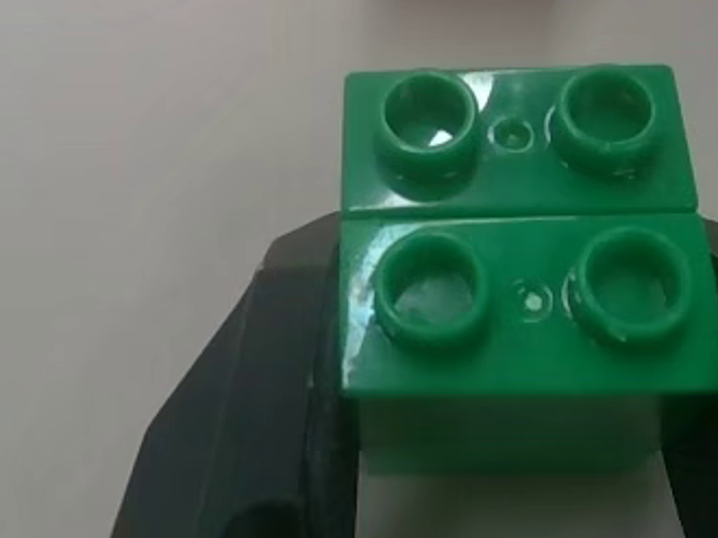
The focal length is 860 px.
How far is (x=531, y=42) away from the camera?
0.385 feet

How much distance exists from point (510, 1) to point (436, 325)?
68 mm

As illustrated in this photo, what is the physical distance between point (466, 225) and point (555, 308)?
0.011 m

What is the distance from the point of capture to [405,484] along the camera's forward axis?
93 millimetres

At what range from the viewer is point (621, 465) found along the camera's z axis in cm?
8.8

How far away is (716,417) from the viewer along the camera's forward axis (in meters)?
0.075

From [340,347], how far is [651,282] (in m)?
0.027

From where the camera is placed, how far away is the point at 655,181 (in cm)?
7.7

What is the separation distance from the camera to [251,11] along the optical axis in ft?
0.405

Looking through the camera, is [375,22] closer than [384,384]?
No

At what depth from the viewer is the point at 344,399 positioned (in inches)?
2.92

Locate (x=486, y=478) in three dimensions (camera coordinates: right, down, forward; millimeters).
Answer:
(13, 22, 92)

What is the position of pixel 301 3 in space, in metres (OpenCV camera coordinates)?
(-0.008, -0.039, 0.123)

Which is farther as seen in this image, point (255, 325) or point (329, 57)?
point (329, 57)

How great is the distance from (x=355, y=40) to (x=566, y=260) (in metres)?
0.059

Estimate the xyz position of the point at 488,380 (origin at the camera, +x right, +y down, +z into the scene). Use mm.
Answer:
(11, 9, 71)

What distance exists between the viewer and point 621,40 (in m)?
0.116

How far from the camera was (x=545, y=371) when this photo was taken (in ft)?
0.232
